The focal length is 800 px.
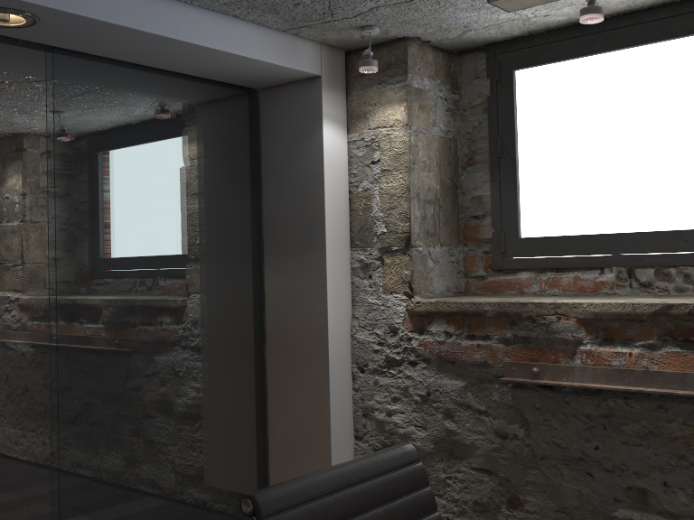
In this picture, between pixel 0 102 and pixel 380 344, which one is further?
pixel 380 344

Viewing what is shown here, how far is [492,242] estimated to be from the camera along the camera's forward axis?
343cm

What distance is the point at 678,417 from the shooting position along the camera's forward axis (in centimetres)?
257

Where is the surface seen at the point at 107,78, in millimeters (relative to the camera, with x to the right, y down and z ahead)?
(-894, -678, 2980)

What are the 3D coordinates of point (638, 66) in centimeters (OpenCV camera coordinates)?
(111, -74, 304)

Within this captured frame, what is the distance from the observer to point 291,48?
3.19 m

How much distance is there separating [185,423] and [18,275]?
0.91 meters

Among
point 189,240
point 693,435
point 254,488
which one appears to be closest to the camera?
point 693,435

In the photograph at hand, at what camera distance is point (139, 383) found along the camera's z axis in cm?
306

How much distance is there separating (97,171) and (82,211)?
0.16 metres

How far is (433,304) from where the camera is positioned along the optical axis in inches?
124

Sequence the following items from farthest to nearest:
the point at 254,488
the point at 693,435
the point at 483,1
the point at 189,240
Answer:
the point at 254,488, the point at 189,240, the point at 483,1, the point at 693,435

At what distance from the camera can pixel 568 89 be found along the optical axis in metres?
3.22

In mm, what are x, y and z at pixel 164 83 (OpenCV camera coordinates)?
(-727, -705, 3181)

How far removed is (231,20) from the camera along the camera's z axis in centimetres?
295

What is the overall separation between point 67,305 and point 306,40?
1.41m

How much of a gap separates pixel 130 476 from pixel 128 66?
5.09 ft

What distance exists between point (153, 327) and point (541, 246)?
159 cm

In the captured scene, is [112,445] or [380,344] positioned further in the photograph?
[380,344]

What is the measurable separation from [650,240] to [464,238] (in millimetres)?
804

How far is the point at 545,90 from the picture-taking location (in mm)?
3282

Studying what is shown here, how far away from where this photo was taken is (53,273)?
111 inches

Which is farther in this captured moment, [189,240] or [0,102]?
[189,240]
